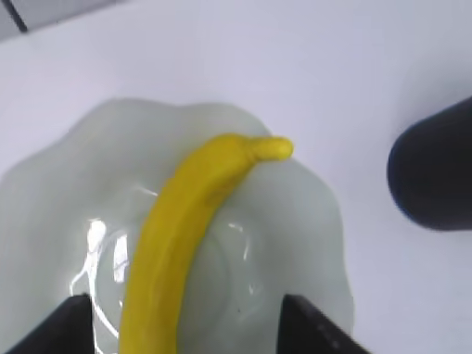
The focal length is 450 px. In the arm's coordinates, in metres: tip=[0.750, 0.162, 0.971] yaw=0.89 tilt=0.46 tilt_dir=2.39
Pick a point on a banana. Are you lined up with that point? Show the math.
Banana: pixel (171, 277)
Where the gripper would land: (170, 279)
Gap right in the picture ≈ 0.001 m
Gap up in the picture ≈ 0.001 m
Picture right, in the arm's axes = (cos(yaw), sin(yaw)) = (cos(0.89), sin(0.89)) = (0.629, 0.777)
Picture up, in the arm's axes = (-sin(yaw), cos(yaw)) = (-0.777, 0.629)
Move = gap right × picture right + gap up × picture up = 0.001 × (0.629, 0.777) + 0.001 × (-0.777, 0.629) = (0.000, 0.001) m
Target = tip + move = (0.750, 0.162) + (0.000, 0.001) = (0.750, 0.163) m
Distance to move = √(0.000² + 0.001²) = 0.001 m
Lined up (within 0.02 m)? 0.001 < 0.02, so yes
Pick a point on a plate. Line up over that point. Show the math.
Plate: pixel (35, 233)
Where the gripper would land: (170, 279)
Gap right in the picture ≈ -0.082 m
Gap up in the picture ≈ 0.027 m
Picture right, in the arm's axes = (cos(yaw), sin(yaw)) = (cos(0.89), sin(0.89)) = (0.629, 0.777)
Picture up, in the arm's axes = (-sin(yaw), cos(yaw)) = (-0.777, 0.629)
Move = gap right × picture right + gap up × picture up = -0.082 × (0.629, 0.777) + 0.027 × (-0.777, 0.629) = (-0.073, -0.047) m
Target = tip + move = (0.750, 0.162) + (-0.073, -0.047) = (0.677, 0.115) m
Distance to move = √((-0.073)² + (-0.047)²) = 0.087 m
Lined up before moving (within 0.02 m)? 0.087 ≥ 0.02, so no
